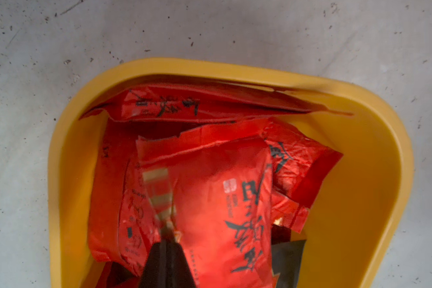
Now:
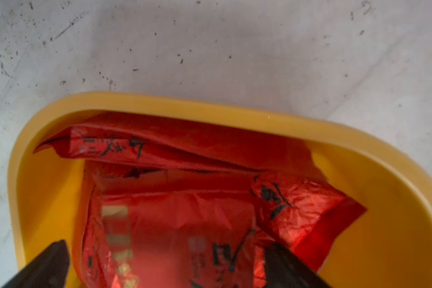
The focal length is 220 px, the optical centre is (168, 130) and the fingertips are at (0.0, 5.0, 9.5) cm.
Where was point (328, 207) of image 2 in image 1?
[316, 156]
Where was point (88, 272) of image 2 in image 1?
[129, 242]
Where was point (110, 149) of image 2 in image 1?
[164, 110]
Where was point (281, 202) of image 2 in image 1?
[284, 156]
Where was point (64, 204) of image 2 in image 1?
[88, 180]
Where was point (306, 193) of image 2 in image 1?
[302, 146]
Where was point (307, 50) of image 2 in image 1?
[293, 38]
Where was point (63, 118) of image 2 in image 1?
[117, 84]
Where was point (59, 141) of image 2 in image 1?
[109, 106]
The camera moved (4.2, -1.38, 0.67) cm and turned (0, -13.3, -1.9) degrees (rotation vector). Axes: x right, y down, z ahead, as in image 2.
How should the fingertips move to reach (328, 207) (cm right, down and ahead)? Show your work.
Same point in image 1: (316, 156)
Lens distortion: small
With the camera's turn undone = (316, 156) rotated by (0, 13.3, 1.9) degrees = (405, 169)
Disparity in x = 405 - 328 = 77 px
Pixels from centre = 405 - 168 = 237 px
Depth = (focal length * move right - pixels from centre * move ahead) / disparity = (220 * 4.2 - 237 * 0.67) / 77 = (924 - 158.79) / 77 = 765.21 / 77 = 9.9 cm
Right of the camera ~ 7.2 cm
Down from the camera ~ 3.2 cm
From the fingertips = (right, down, depth) - fingertips = (7.2, 3.2, 9.9) - (0.0, 5.0, 9.5) = (7.2, -1.8, 0.4) cm
Would the fingertips close on that exact spot? no
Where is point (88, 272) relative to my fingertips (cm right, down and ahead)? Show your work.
Same point in image 1: (129, 242)
Lens distortion: small
With the camera's turn undone = (129, 242) rotated by (0, 13.3, 1.9) degrees = (177, 240)
Disparity in x = 177 - 88 = 89 px
Pixels from centre = 177 - 168 = 9 px
Depth = (focal length * move right - pixels from centre * move ahead) / disparity = (220 * 4.2 - 9 * 0.67) / 89 = (924 - 6.03) / 89 = 917.97 / 89 = 10.3 cm
Right of the camera ~ -3.8 cm
Down from the camera ~ 6.2 cm
From the fingertips = (right, down, depth) - fingertips = (-3.8, 6.2, 10.3) - (0.0, 5.0, 9.5) = (-3.8, 1.2, 0.8) cm
Would the fingertips close on that exact spot? maybe
